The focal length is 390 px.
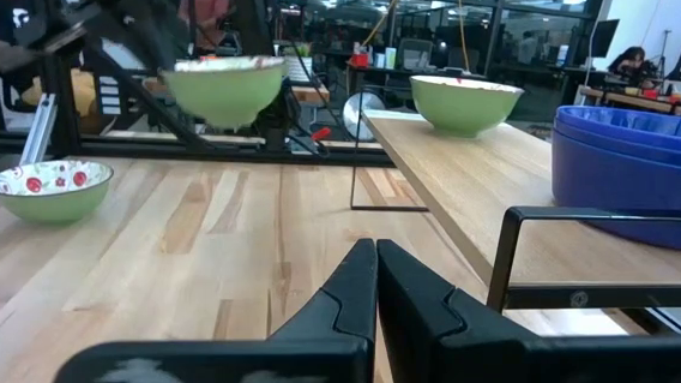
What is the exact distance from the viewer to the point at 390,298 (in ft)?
0.28

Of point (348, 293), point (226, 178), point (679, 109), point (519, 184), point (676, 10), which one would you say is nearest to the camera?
point (348, 293)

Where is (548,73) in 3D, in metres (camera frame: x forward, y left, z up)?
(3.537, -1.914, 1.080)

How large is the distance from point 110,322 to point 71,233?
0.602 feet

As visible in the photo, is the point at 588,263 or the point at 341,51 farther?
the point at 341,51

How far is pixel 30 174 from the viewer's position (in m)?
0.49

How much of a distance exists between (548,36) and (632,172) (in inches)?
161.08

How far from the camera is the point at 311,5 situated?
3385 mm

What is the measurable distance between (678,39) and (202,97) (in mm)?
4288

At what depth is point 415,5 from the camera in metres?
3.44

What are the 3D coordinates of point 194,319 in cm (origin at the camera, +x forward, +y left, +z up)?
(33.8, 12.7, -11.2)

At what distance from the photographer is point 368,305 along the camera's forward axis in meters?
0.07

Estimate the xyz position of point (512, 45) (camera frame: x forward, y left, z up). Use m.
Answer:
(3.675, -1.640, 1.393)

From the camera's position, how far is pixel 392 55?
3343mm

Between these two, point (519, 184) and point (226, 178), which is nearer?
point (519, 184)

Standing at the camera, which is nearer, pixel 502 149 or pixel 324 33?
pixel 502 149

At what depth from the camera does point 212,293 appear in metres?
0.37

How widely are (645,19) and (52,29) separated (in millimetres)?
4379

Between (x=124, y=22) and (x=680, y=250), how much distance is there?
18.22 inches

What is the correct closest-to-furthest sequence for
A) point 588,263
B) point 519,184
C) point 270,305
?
point 588,263 < point 519,184 < point 270,305

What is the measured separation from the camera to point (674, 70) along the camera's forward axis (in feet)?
9.67

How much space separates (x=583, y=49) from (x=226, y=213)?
3921mm

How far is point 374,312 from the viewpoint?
6.6 cm
